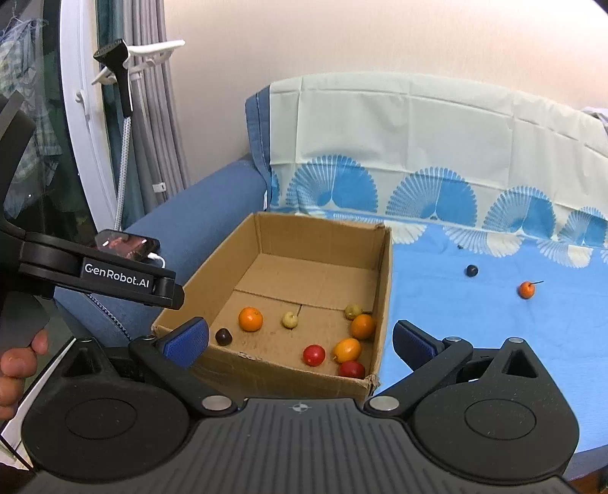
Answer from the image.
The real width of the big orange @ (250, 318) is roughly 38 millimeters.
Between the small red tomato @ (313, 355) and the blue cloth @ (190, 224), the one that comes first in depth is the small red tomato.
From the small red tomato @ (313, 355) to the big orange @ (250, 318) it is 119 millimeters.
